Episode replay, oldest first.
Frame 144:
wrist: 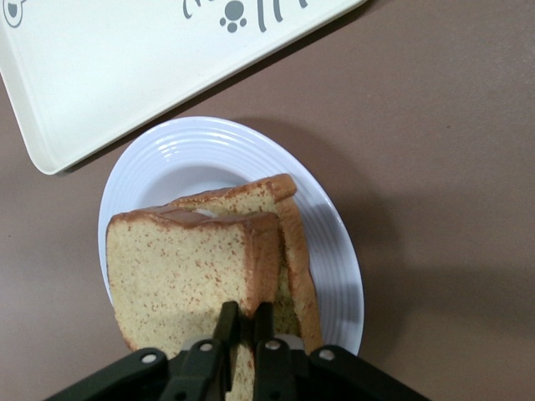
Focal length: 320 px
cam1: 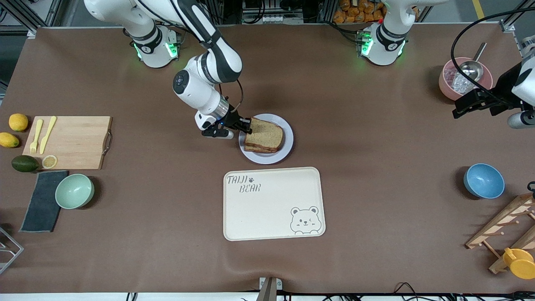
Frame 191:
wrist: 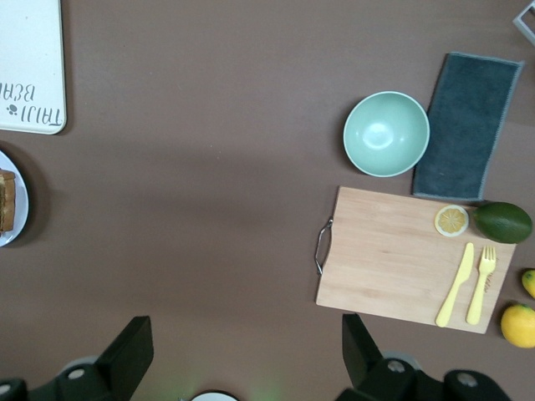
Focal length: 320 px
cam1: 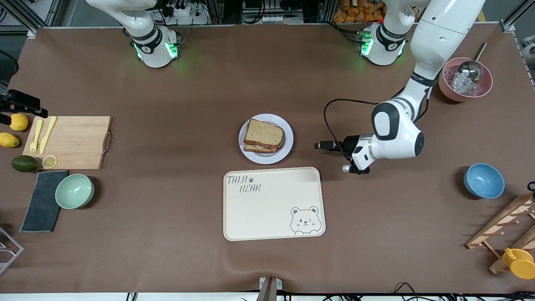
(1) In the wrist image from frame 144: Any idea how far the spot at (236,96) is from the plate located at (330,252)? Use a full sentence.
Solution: The real-world distance between the spot at (236,96) and the plate located at (330,252) is approximately 12.4 cm.
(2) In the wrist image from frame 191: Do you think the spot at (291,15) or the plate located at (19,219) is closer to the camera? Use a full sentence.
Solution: Of the spot at (291,15) and the plate located at (19,219), the one in front from the camera's view is the spot at (291,15).
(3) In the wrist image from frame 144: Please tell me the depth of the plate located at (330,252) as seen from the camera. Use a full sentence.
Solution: The plate located at (330,252) has a depth from the camera of 17.5 cm.
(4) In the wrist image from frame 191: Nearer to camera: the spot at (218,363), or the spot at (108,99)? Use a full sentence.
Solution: Depth-wise, of the spot at (218,363) and the spot at (108,99), the nearer is the spot at (108,99).
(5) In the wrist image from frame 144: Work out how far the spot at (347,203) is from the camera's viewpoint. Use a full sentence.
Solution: The spot at (347,203) has a depth from the camera of 20.0 cm.
